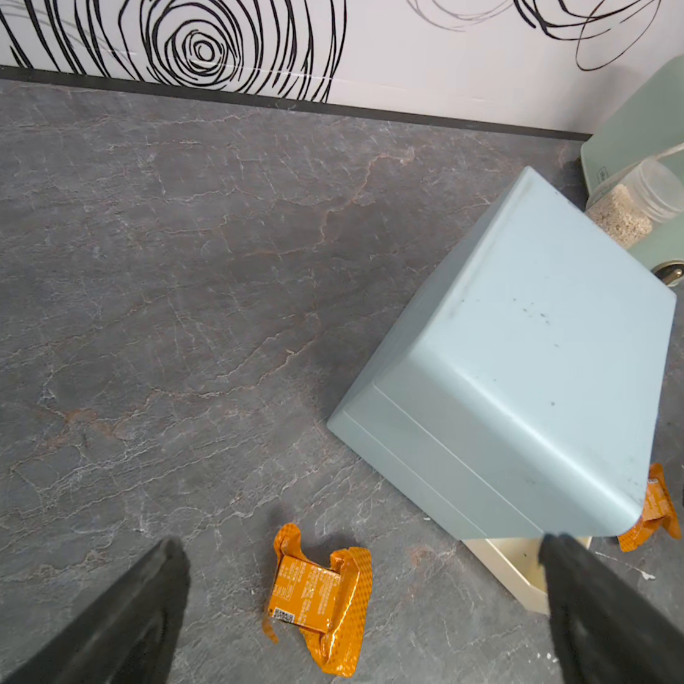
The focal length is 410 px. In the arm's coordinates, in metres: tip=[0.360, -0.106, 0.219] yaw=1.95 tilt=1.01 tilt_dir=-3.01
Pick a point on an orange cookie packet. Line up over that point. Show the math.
Orange cookie packet: pixel (317, 596)
Going straight down, the gripper lands at: (250, 556)
Gap right in the image ≈ 0.042 m
Gap up in the image ≈ -0.021 m
Image right, in the arm's axes = (cos(yaw), sin(yaw)) = (cos(1.95), sin(1.95)) = (-0.370, 0.929)
Image up, in the arm's axes = (-sin(yaw), cos(yaw)) = (-0.929, -0.370)
Move = gap right × image right + gap up × image up = 0.042 × (-0.370, 0.929) + (-0.021) × (-0.929, -0.370) = (0.004, 0.047) m
Goal = tip + move = (0.360, -0.106) + (0.004, 0.047) = (0.364, -0.059) m
Length of the move = √(0.004² + 0.047²) = 0.047 m
Already lined up (within 0.02 m)? 0.047 ≥ 0.02, so no
